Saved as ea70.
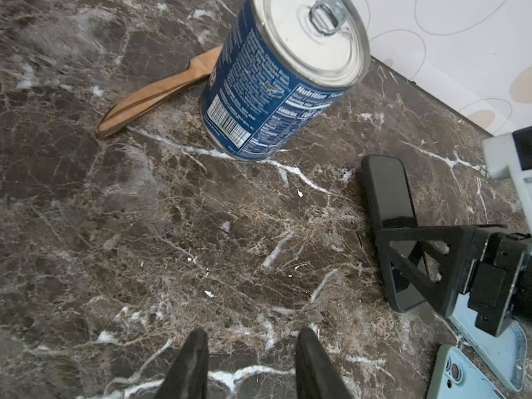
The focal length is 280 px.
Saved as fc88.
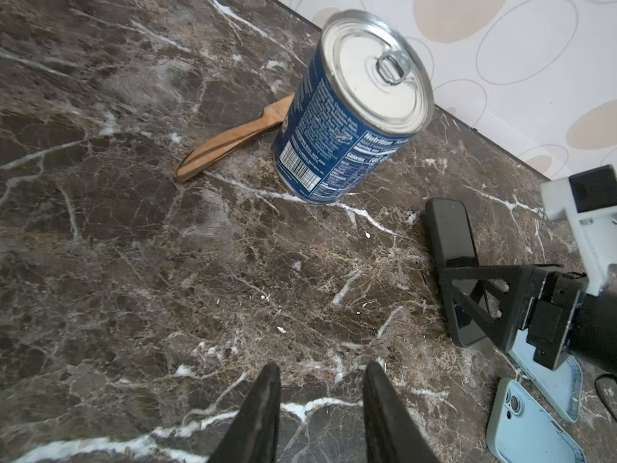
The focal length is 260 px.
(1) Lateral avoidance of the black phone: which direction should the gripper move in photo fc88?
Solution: left
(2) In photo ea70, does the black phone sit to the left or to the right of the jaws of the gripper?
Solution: right
